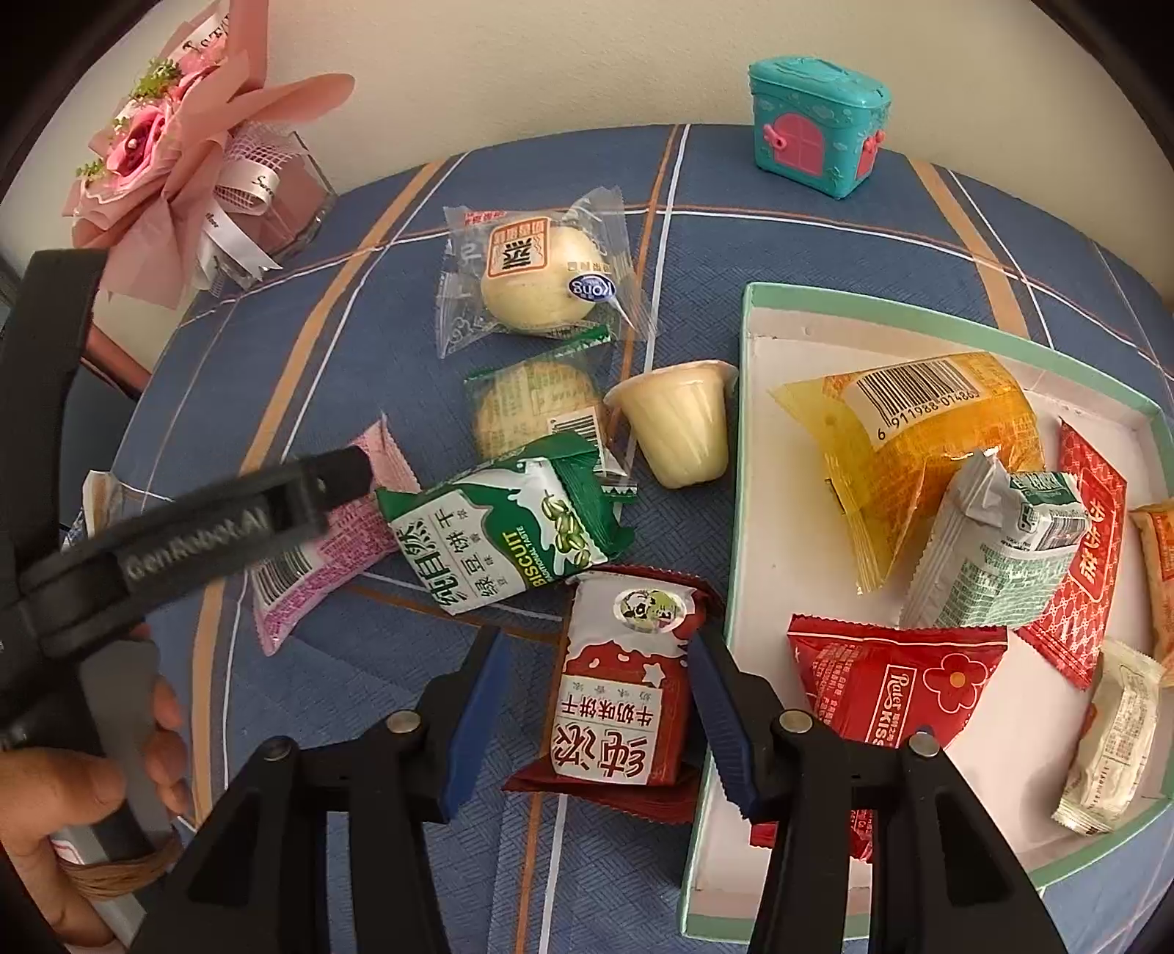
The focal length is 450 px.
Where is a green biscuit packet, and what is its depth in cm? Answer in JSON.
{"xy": [507, 535], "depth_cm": 13.6}
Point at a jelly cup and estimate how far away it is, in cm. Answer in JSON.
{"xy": [678, 430], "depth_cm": 14.3}
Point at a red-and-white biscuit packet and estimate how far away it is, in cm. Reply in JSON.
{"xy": [624, 690], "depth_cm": 12.3}
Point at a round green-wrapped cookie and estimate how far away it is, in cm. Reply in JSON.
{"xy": [535, 410], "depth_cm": 16.5}
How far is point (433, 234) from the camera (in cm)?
25.4
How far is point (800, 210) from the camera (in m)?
0.199
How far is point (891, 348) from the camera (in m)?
0.155
